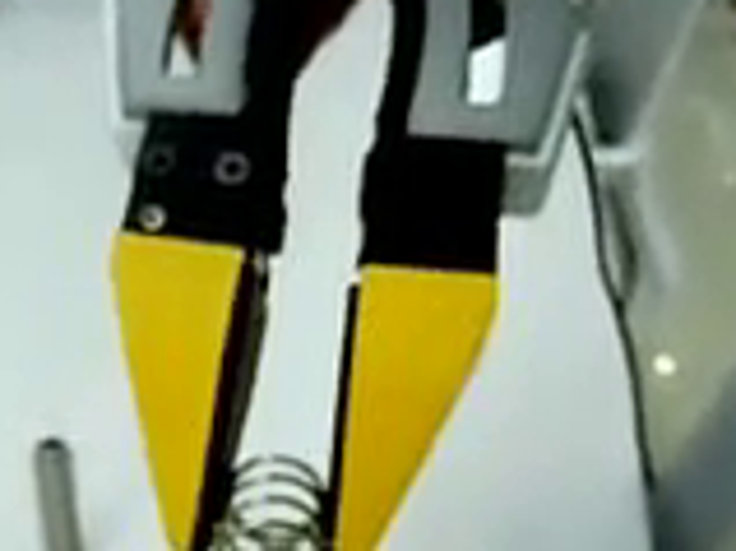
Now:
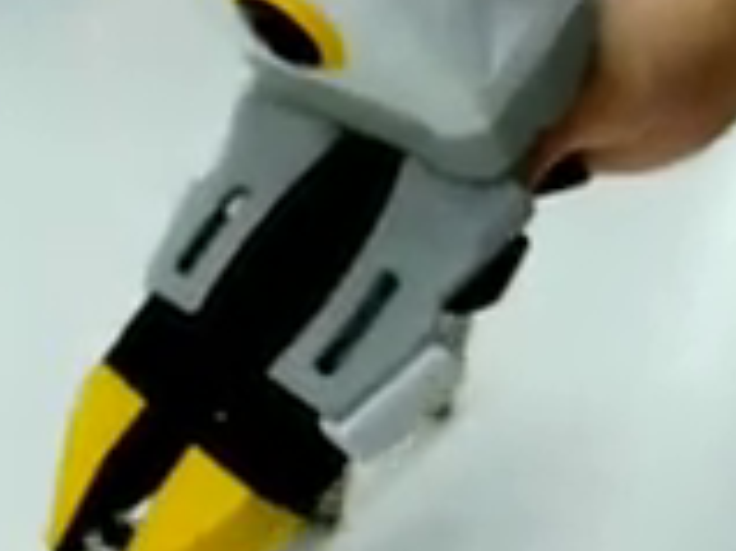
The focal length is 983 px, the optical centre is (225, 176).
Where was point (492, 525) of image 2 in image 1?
out of view
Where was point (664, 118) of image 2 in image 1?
moved
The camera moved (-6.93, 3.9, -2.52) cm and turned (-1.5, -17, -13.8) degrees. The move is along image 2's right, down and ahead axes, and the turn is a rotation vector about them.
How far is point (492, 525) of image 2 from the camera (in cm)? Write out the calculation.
In image 1: out of view, so can't triangulate
Depth by eye ≈ 32.0 cm
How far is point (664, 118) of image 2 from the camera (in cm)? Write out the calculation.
In image 1: it moved, so can't triangulate
Depth by eye ≈ 22.4 cm
